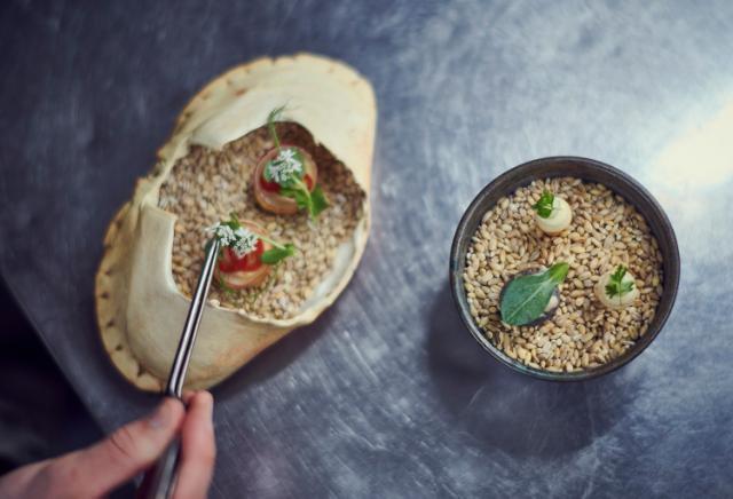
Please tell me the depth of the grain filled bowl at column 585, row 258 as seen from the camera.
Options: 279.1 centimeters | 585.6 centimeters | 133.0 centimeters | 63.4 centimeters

63.4 centimeters

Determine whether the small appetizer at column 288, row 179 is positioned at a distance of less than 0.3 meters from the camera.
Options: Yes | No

No

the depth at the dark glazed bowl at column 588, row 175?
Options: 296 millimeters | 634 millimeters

634 millimeters

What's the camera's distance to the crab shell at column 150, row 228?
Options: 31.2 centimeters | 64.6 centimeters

64.6 centimeters

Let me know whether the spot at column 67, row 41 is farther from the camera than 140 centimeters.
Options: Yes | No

No

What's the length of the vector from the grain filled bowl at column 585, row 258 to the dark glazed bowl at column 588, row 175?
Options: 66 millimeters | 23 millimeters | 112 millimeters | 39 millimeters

39 millimeters

